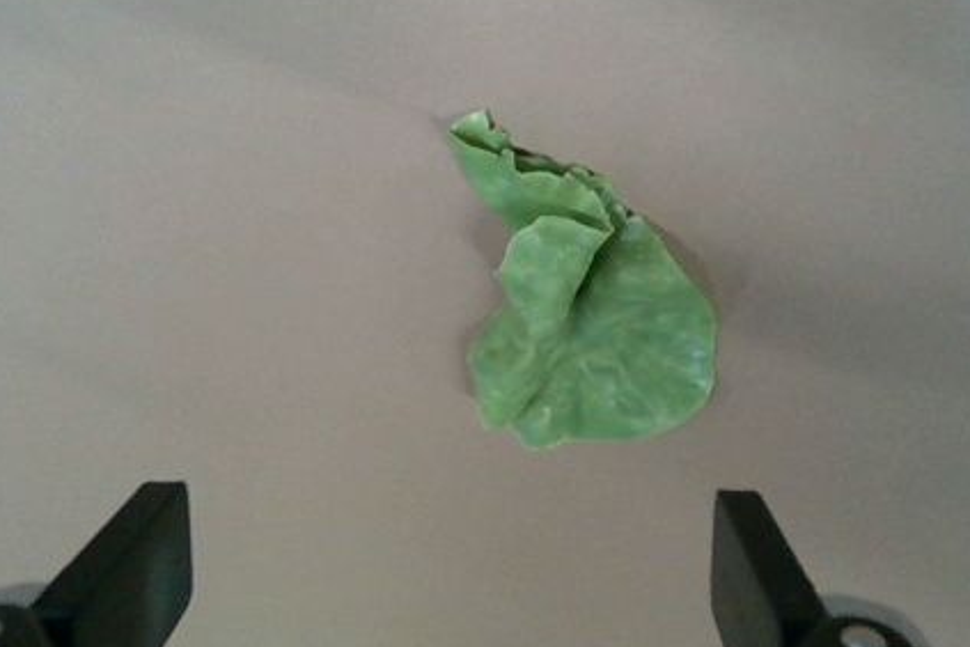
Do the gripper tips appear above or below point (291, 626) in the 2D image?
above
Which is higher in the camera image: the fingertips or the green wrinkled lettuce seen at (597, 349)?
the green wrinkled lettuce seen at (597, 349)
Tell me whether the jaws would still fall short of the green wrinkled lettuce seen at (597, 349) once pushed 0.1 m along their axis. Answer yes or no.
yes
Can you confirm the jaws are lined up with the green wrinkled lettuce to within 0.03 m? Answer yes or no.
no
